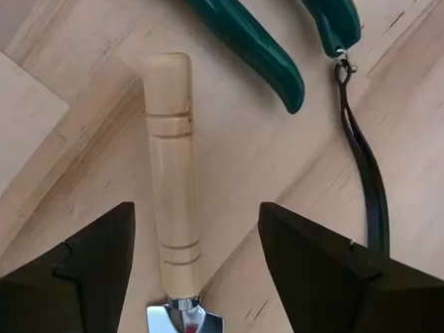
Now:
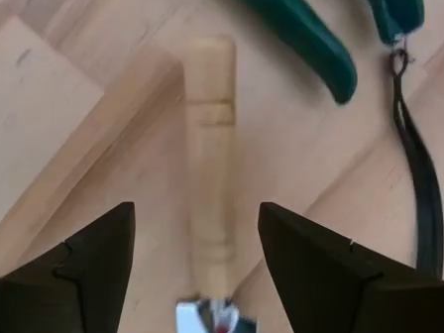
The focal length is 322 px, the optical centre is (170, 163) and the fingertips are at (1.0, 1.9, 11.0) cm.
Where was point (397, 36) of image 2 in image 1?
[340, 49]
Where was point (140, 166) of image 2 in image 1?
[107, 176]
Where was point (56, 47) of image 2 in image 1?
[20, 63]
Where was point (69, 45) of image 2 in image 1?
[32, 61]
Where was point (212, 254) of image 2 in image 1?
[178, 257]
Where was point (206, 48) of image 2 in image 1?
[163, 65]
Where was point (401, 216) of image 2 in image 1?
[352, 214]
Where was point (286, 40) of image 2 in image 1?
[241, 54]
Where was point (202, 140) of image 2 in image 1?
[164, 151]
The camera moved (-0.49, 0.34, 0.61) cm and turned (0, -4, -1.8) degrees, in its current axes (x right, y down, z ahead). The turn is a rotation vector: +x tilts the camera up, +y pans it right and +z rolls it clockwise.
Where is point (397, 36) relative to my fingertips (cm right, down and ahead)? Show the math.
Match in image 1: (340, 49)
Lens distortion: small, but the point shifts too little to triangulate reliably
Depth ≈ 11.2 cm
Right of the camera = (x - centre x) × depth / focal length = (397 - 170) × 11.2 / 322 = 7.9 cm
Down from the camera = (y - centre y) × depth / focal length = (36 - 163) × 11.2 / 322 = -4.4 cm
Offset = (right, down, depth) - fingertips = (7.9, -4.4, 11.2) - (1.0, 1.9, 11.0) = (6.9, -6.3, 0.2) cm
Between the fingers? no
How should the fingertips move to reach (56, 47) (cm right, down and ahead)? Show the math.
Match in image 1: (20, 63)
Lens distortion: small
With the camera's turn undone = (20, 63) rotated by (0, 4, 1.8) degrees = (50, 62)
Disparity in y = 62 - 47 = 15 px
Pixels from centre = 62 - 163 = -101 px
Depth = (focal length × move down - pixels from centre × move ahead) / disparity = (322 × 0.34 - (-101) × 0.61) / 15 = (109.48 - (-61.61)) / 15 = 171.09 / 15 = 11.4 cm
Right of the camera = (x - centre x) × depth / focal length = (56 - 170) × 11.4 / 322 = -4.0 cm
Down from the camera = (y - centre y) × depth / focal length = (47 - 163) × 11.4 / 322 = -4.1 cm
Offset = (right, down, depth) - fingertips = (-4.0, -4.1, 11.4) - (1.0, 1.9, 11.0) = (-5.0, -6.0, 0.4) cm
Between the fingers? no
